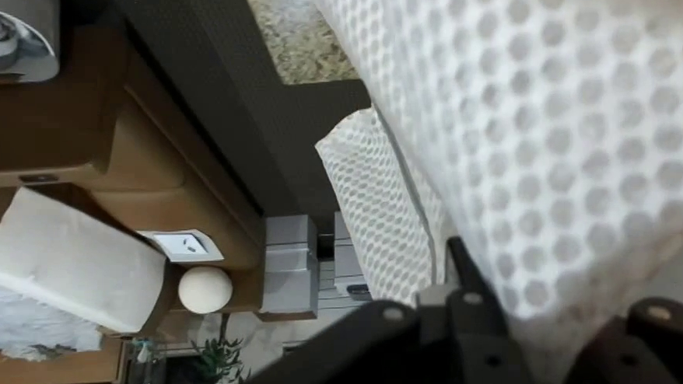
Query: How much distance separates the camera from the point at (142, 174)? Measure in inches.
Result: approx. 94.7 inches
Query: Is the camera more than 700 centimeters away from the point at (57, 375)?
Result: no
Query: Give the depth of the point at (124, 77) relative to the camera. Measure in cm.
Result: approx. 213.6 centimeters
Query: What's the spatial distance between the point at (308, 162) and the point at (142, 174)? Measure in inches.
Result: approx. 34.4 inches
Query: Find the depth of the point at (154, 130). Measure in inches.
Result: approx. 93.0 inches
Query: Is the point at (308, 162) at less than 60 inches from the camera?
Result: no
